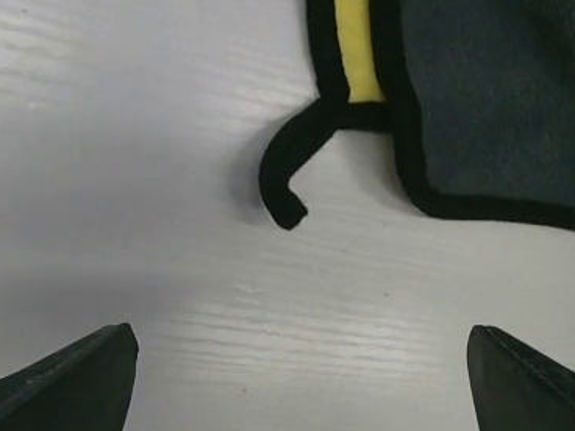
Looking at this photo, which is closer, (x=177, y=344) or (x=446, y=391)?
(x=177, y=344)

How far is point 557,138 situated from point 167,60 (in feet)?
0.503

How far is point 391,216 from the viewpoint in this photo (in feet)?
0.725

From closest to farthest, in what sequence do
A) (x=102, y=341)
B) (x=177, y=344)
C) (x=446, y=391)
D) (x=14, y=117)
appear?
1. (x=102, y=341)
2. (x=14, y=117)
3. (x=177, y=344)
4. (x=446, y=391)

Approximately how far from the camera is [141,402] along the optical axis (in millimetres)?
197

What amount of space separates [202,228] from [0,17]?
7.9cm

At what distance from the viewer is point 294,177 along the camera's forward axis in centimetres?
20.6

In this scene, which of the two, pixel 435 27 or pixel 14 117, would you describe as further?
pixel 435 27

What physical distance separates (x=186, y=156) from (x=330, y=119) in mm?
48

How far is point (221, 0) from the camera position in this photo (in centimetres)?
19.0

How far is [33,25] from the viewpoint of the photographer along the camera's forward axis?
0.173 metres

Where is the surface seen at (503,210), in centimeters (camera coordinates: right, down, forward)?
(8.5, -0.2, 23.7)

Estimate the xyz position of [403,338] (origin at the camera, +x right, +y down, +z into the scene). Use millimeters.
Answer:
(45, 47, 230)

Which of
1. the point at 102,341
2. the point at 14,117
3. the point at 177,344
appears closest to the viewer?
the point at 102,341

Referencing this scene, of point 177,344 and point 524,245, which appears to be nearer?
point 177,344

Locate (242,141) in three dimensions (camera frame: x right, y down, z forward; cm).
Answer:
(-1.4, -2.3, 19.8)

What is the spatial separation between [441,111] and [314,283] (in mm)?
75

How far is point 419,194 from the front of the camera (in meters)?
0.216

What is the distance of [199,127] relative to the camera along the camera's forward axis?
19.3cm

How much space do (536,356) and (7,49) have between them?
153 millimetres

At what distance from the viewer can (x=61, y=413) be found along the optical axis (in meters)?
0.110

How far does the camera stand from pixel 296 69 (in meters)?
0.201
